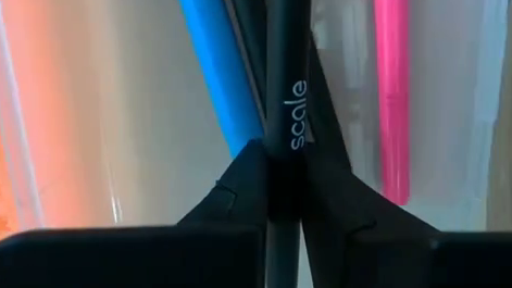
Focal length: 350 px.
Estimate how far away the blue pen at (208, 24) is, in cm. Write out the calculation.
Actual size: about 1.3 cm
Endpoints: (189, 30), (230, 18)
Size in the image = sqrt((230 - 189)^2 + (30 - 18)^2) = 43 px
Distance from the camera = focal length * actual size / size in the image = 350 * 1.3 / 43 = 10.6 cm
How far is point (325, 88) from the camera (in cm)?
10.8
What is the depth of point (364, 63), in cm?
12.2
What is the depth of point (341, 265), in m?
0.065
